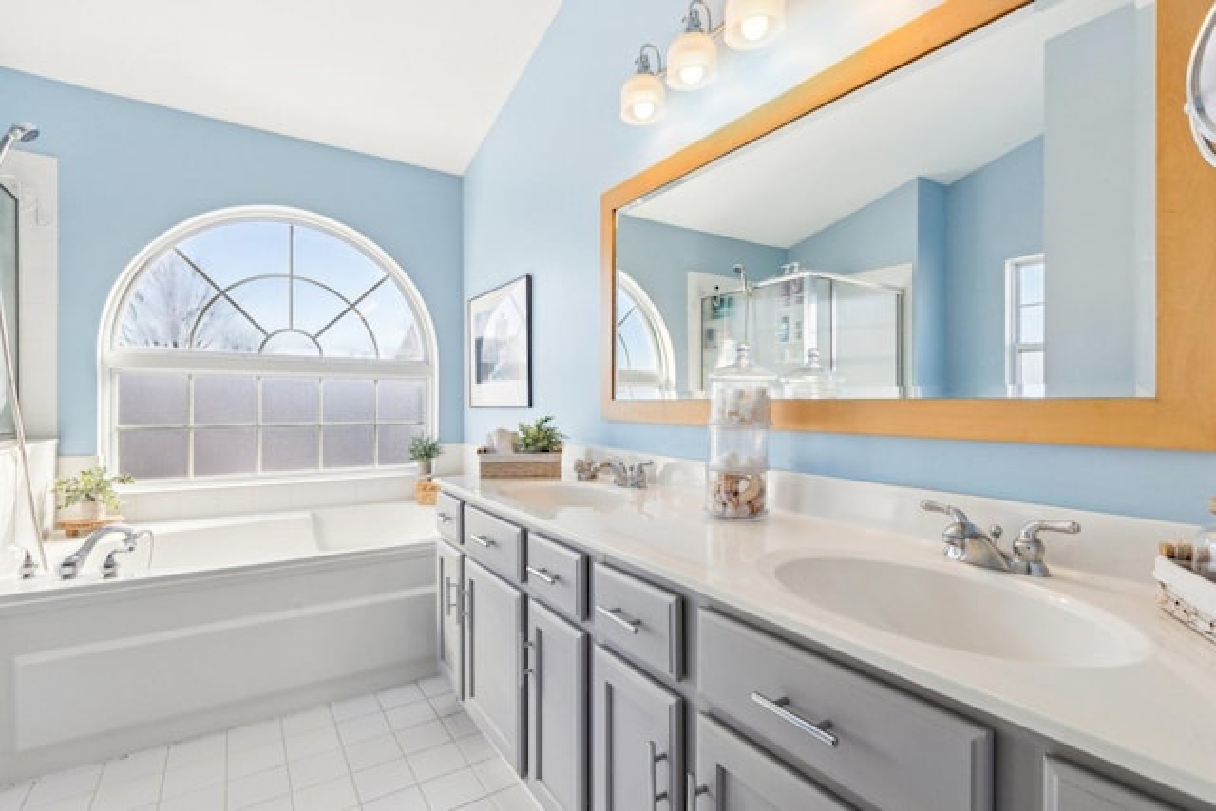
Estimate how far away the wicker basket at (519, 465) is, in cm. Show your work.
Opposite edges: (478, 466), (561, 465)
Physical span ≈ 32.8 cm
Span in pixels = √((561 - 478)² + (466 - 465)²) = 83 px
Focal length ≈ 550 px
Distance from the camera = focal length × physical span / span in pixels = 550 × 32.8 / 83 = 217.3 cm
